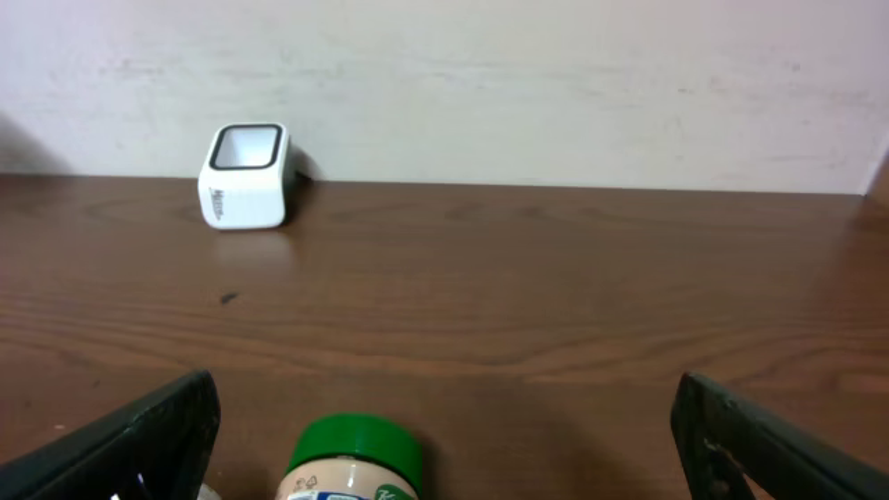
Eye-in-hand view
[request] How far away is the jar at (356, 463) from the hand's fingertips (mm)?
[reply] 119 millimetres.
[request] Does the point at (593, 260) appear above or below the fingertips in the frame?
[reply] Above.
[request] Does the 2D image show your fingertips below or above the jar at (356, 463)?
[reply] Above.
